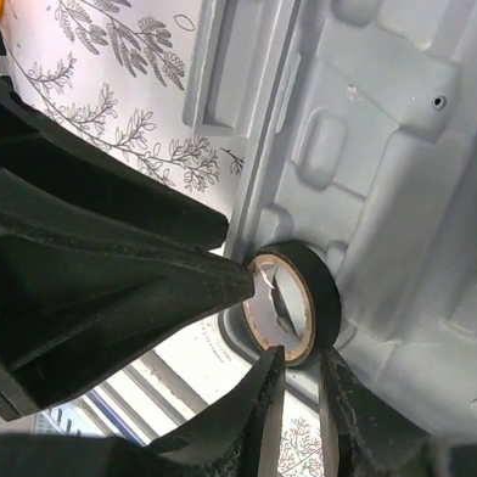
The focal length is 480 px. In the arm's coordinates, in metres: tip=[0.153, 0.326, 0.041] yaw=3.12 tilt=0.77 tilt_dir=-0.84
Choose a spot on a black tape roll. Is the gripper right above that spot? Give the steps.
Black tape roll: pixel (276, 262)
Spot straight below the gripper: (347, 326)
Gap right in the picture ≈ -0.019 m
Gap up in the picture ≈ 0.026 m
Picture right, in the arm's axes = (cos(yaw), sin(yaw)) = (cos(3.12), sin(3.12)) = (-1.000, 0.022)
Picture up, in the arm's axes = (-sin(yaw), cos(yaw)) = (-0.022, -1.000)
Move = gap right × picture right + gap up × picture up = -0.019 × (-1.000, 0.022) + 0.026 × (-0.022, -1.000) = (0.018, -0.026) m
Goal = tip + move = (0.153, 0.326) + (0.018, -0.026) = (0.171, 0.300) m
Length of the move = √(0.018² + (-0.026)²) = 0.032 m
Lined up (within 0.02 m)? 0.032 ≥ 0.02, so no
